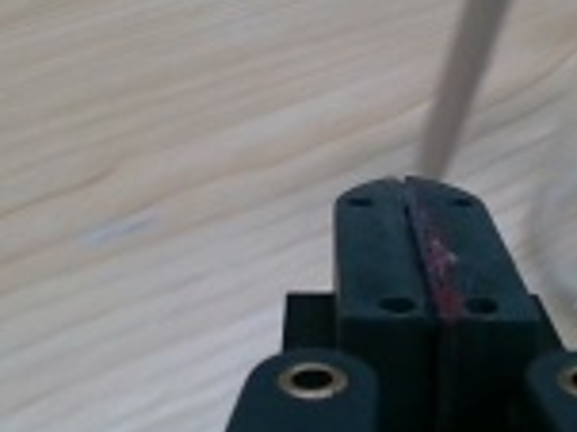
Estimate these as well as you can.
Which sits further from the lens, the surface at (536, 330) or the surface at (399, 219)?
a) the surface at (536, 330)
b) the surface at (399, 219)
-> b)
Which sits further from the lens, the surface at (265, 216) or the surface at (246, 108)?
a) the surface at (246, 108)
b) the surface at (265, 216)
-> a)
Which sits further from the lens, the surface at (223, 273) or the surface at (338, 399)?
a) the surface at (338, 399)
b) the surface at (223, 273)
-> b)
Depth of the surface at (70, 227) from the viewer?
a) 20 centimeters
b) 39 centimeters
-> a)
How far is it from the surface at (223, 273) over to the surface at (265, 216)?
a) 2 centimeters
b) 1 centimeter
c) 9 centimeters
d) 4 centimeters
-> a)
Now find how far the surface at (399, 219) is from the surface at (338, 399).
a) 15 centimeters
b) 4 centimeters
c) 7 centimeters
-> b)
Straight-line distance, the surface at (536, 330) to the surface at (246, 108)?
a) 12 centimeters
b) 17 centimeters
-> b)
